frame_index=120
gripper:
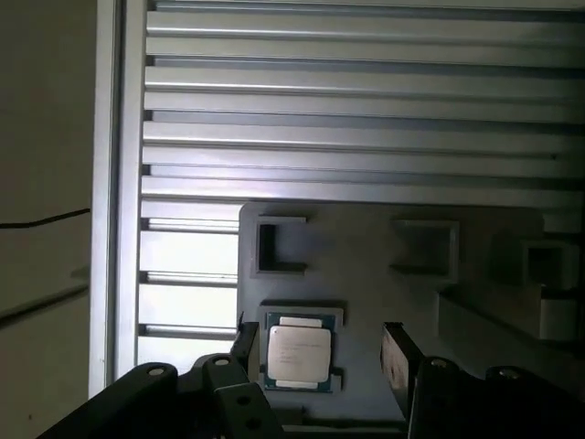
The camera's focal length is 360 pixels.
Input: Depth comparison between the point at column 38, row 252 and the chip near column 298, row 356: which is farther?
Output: The point at column 38, row 252
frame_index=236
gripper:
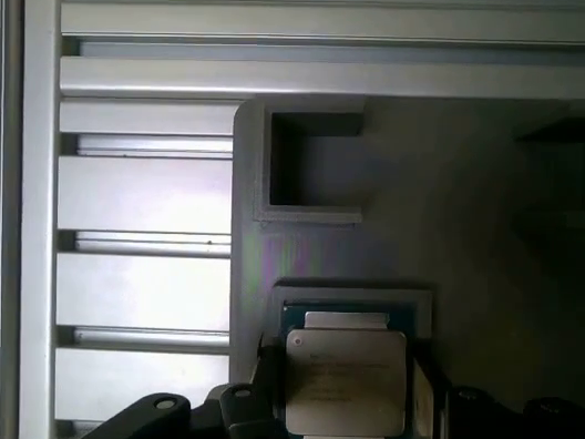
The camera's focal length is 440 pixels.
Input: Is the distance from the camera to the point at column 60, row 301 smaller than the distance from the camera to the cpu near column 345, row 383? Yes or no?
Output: No
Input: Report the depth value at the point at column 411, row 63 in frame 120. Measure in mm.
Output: ~259 millimeters
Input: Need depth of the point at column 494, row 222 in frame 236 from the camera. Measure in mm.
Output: ~164 millimeters
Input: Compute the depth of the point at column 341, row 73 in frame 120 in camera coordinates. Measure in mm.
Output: ~260 millimeters
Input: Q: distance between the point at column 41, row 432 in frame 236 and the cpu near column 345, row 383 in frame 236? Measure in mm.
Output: ~133 millimeters
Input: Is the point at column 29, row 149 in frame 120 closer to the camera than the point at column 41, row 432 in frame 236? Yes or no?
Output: No
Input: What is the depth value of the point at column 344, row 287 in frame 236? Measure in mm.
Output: ~167 millimeters
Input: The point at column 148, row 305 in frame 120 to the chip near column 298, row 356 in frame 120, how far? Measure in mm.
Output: ~117 millimeters
